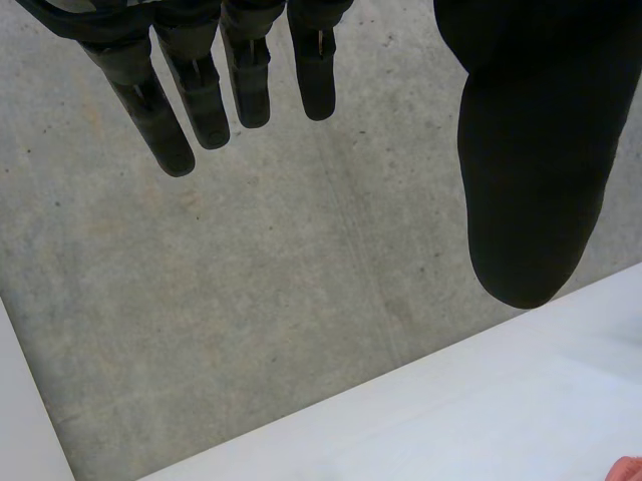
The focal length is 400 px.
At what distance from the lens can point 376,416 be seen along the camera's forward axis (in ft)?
1.88

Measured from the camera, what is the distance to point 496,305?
0.75 meters

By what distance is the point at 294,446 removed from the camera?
56.7 centimetres

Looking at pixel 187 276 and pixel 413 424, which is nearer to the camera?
pixel 413 424

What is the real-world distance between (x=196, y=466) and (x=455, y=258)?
571 mm

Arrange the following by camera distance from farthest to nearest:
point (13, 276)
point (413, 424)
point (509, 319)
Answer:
point (509, 319), point (13, 276), point (413, 424)

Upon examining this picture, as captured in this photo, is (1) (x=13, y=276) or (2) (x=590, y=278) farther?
(2) (x=590, y=278)

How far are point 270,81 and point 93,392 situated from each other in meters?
0.60

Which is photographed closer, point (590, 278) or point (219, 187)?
point (219, 187)

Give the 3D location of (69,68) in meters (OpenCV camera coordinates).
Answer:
(-0.407, -0.283, 0.629)

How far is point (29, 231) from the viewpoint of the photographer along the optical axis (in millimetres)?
624

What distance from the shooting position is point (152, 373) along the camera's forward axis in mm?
657

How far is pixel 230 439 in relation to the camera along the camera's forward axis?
67.6 centimetres

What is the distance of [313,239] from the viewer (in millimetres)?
698

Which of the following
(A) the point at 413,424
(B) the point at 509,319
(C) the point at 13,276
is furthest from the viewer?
(B) the point at 509,319

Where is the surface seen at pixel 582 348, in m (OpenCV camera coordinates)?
(0.370, 0.149, 0.555)

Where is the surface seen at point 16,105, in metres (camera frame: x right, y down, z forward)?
(-0.483, -0.219, 0.618)

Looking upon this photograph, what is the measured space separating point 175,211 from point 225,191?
0.09 metres

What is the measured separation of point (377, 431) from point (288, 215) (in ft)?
1.21

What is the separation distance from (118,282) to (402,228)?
1.634 ft

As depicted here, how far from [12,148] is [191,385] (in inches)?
18.78

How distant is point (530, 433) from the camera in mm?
418

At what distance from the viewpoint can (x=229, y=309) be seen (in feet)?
2.22
